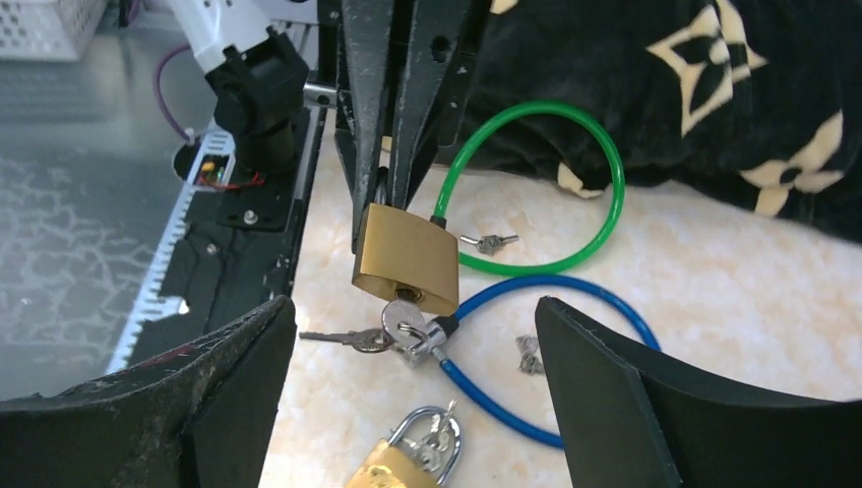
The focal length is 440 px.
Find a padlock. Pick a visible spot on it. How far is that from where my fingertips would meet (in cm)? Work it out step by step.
Where the fingertips would meet: pixel (419, 307), depth: about 14.9 cm
Padlock: pixel (405, 264), depth: about 14.2 cm
Ahead = object depth - fingertip depth = 14.2 - 14.9 = -0.7 cm
Right of the fingertips: about -0.4 cm
Down from the fingertips: about -1.5 cm
Total distance = sqrt(ahead^2 + right^2 + down^2) = sqrt((-0.7)^2 + (-0.4)^2 + (-1.5)^2) = 1.7 cm
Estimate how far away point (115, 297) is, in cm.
39.6
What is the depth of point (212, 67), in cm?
38.7
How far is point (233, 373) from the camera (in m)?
0.100
